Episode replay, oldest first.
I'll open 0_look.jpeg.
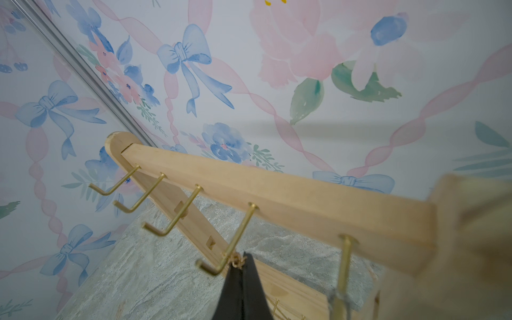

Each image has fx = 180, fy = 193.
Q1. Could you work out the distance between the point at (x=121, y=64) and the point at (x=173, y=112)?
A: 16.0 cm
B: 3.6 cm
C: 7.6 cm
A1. A

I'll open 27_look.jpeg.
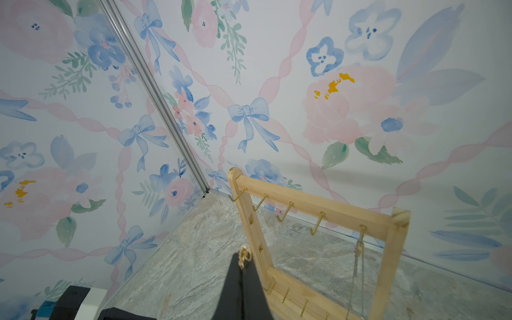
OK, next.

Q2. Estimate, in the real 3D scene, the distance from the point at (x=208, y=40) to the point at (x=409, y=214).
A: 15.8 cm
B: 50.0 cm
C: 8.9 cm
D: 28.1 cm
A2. B

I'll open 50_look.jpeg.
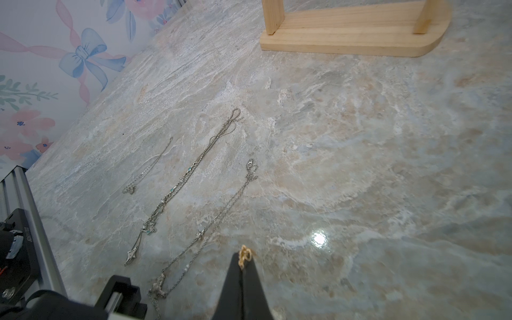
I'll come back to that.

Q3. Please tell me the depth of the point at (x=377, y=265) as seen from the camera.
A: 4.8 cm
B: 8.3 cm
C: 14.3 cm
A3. C

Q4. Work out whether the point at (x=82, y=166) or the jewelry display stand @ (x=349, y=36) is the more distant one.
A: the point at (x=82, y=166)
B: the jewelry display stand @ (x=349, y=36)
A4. A

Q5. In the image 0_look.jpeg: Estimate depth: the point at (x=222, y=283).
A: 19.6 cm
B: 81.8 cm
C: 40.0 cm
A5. C

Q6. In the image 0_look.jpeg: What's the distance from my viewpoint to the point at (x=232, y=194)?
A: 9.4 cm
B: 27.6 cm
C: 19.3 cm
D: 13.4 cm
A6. A

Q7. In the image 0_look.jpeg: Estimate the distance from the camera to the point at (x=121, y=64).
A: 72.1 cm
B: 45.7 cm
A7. B

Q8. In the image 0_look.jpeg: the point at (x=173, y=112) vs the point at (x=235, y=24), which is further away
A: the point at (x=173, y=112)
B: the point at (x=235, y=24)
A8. A

